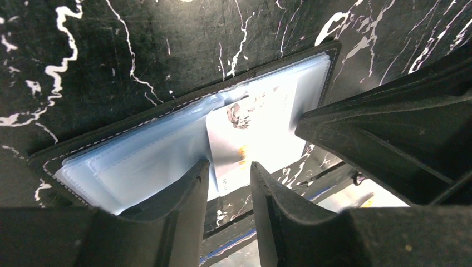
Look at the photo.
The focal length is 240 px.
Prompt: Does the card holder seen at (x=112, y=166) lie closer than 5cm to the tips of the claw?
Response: no

